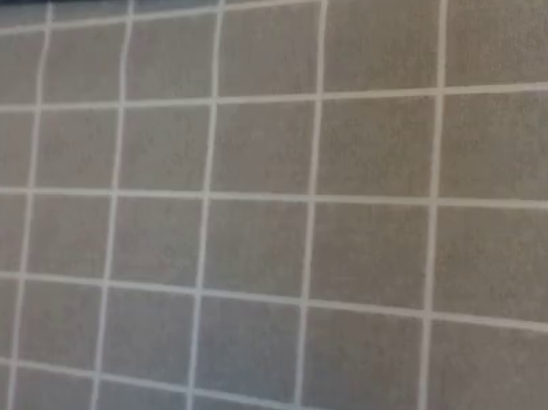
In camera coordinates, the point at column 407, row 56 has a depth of 0.297 meters.
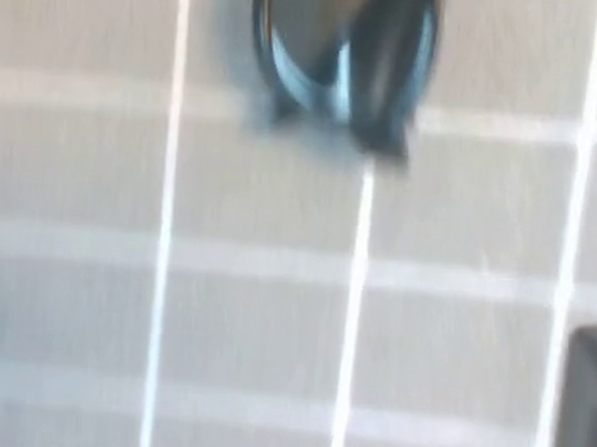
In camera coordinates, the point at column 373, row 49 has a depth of 0.235 meters.
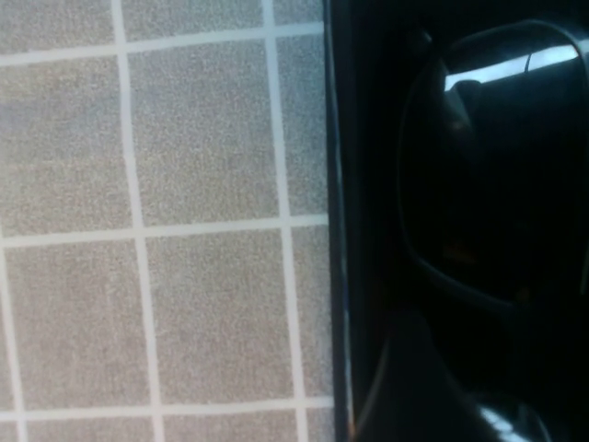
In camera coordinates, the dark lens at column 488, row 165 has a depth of 0.135 meters.
